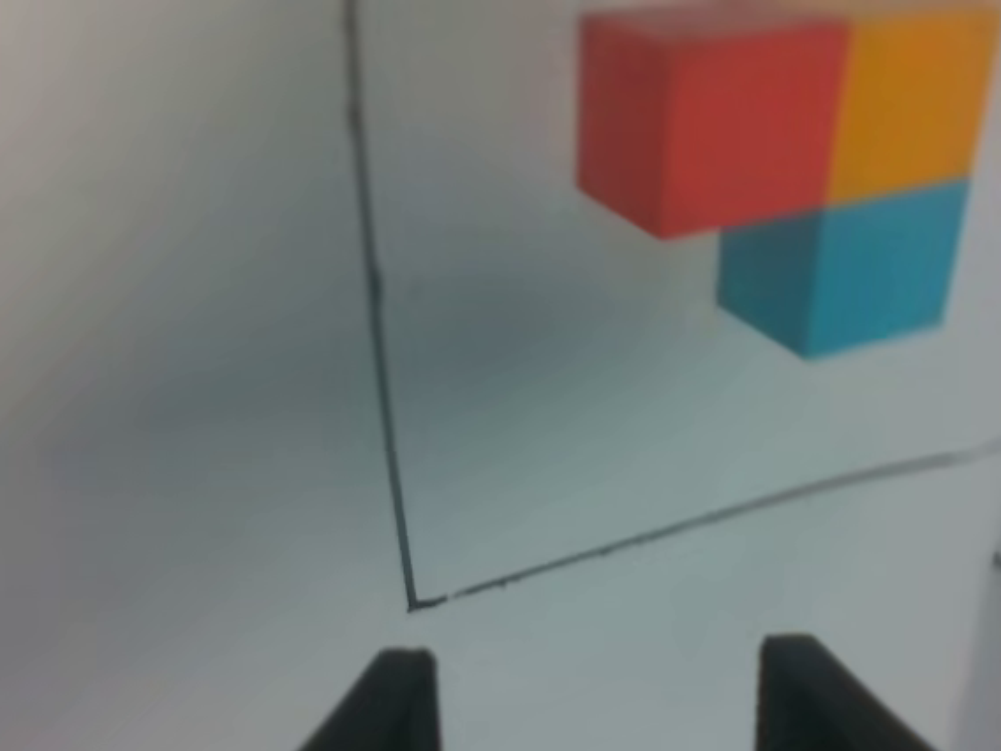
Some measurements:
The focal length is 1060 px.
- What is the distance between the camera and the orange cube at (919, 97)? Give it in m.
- 0.226 meters.
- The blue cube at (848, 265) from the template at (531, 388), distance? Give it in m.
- 0.078 meters.
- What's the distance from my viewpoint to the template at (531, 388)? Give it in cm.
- 25.3 centimeters.
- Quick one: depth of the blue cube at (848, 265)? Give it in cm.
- 24.2 centimeters.
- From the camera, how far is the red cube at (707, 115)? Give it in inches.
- 8.1 inches.
